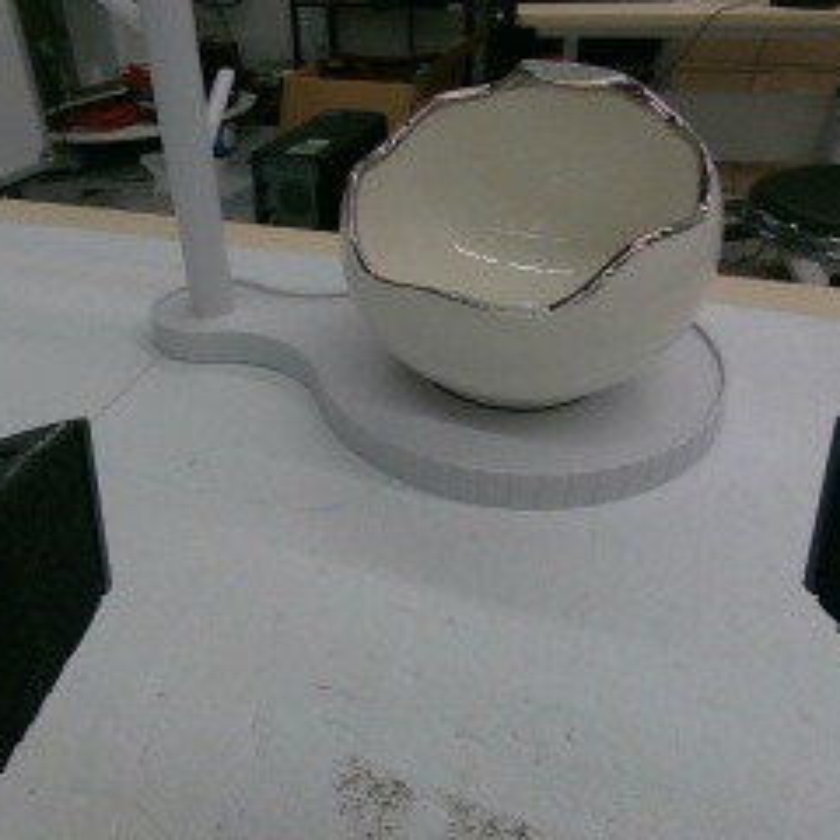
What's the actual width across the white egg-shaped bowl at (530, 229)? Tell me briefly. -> Something like 12.6cm.
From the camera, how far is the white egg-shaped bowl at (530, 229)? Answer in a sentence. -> It's 31.7cm away.
